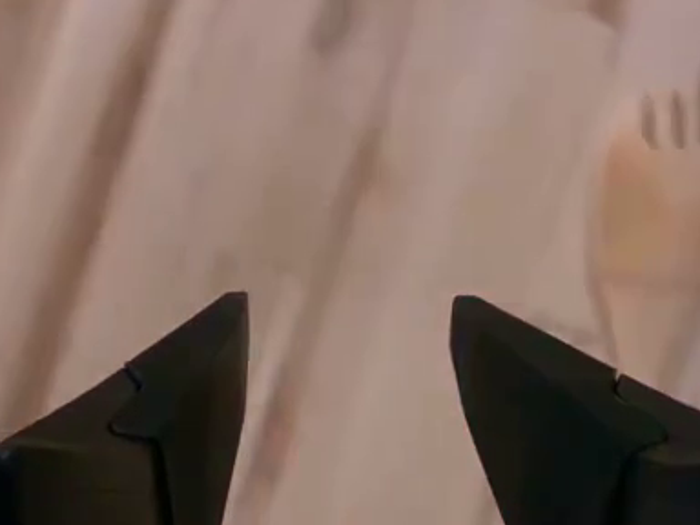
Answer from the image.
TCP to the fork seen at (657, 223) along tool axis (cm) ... 13.5
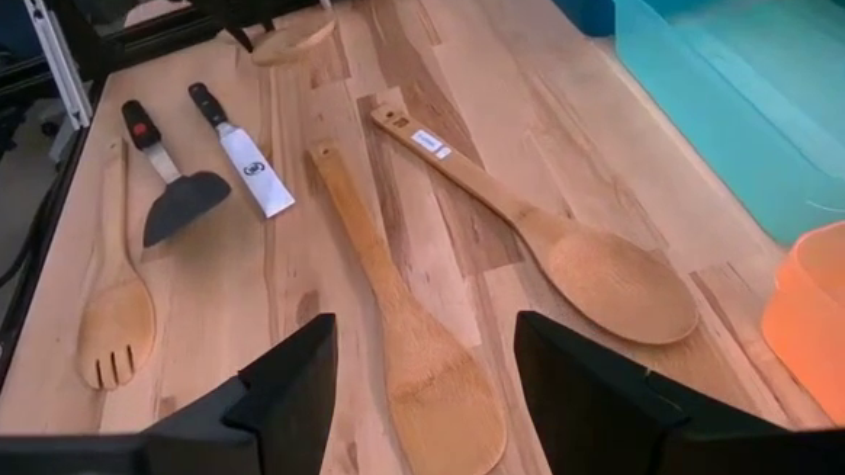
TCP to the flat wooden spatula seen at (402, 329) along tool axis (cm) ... 17.3
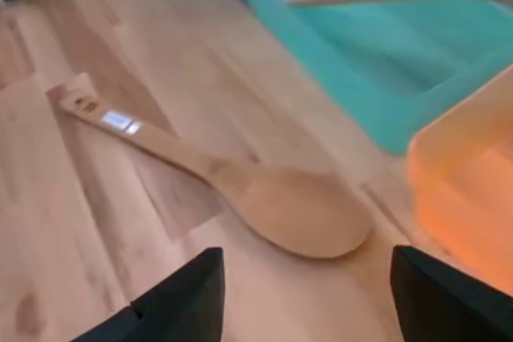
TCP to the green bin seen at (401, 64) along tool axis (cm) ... 28.2
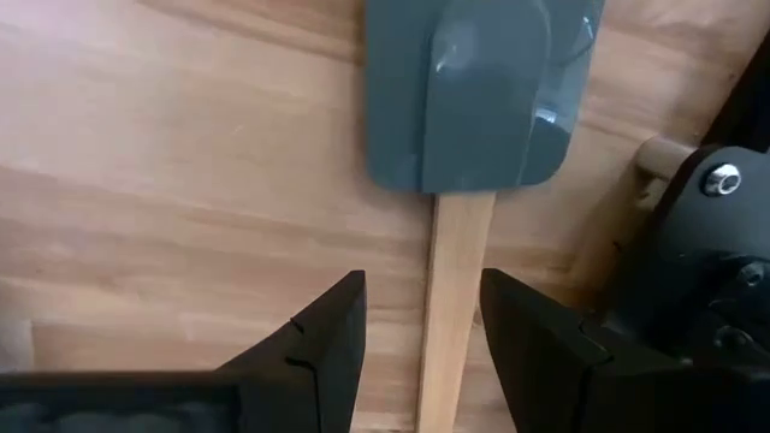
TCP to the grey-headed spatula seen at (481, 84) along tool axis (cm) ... 1.4
